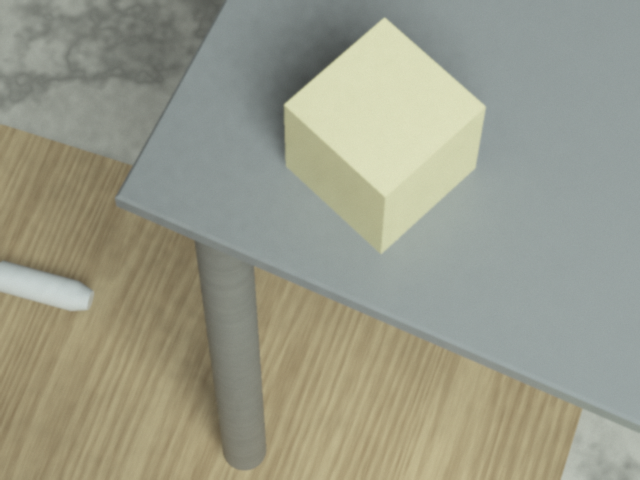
1. Quick one: depth of pixel <285, 50>? [cm]
61.7 cm
2. Quick one: depth of the block near <382, 134>? [cm]
56.2 cm
3. Quick one: depth of pixel <451, 389>? [cm]
86.1 cm
4. Quick one: depth of pixel <4, 277>? [cm]
86.6 cm
5. Quick one: depth of pixel <269, 280>? [cm]
88.0 cm
6. Quick one: depth of pixel <387, 81>? [cm]
56.8 cm
7. Okay, pixel <606, 431> versus pixel <608, 61>: which one's closer to the camera?
pixel <608, 61>
